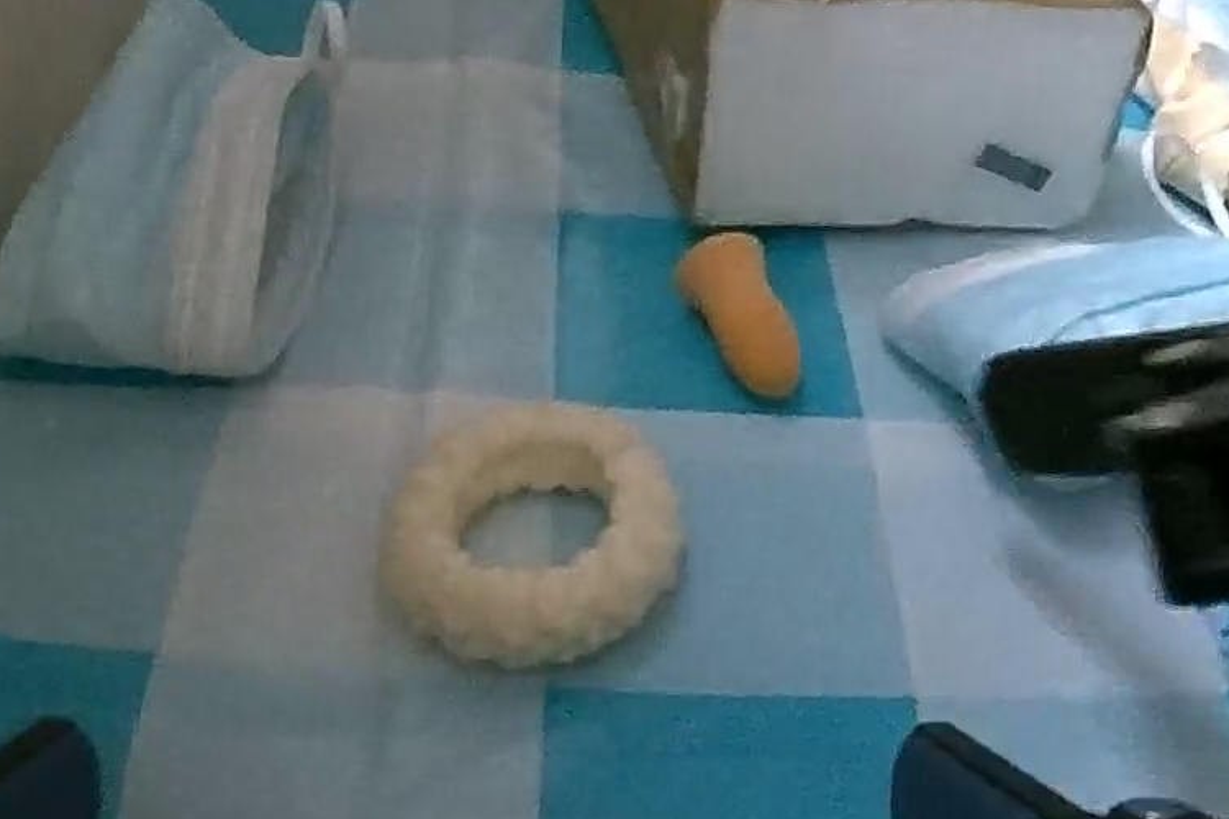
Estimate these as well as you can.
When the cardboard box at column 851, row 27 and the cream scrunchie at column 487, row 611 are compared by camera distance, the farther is the cardboard box.
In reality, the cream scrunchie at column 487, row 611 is 42 mm wide.
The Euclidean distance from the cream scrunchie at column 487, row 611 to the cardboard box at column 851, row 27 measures 122 mm.
